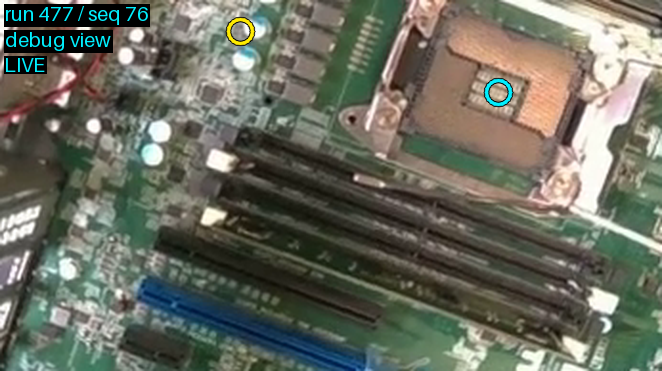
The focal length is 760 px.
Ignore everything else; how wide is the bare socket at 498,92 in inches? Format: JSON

{"answer_in": 2.2}

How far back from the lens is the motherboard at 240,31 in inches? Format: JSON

{"answer_in": 11.3}

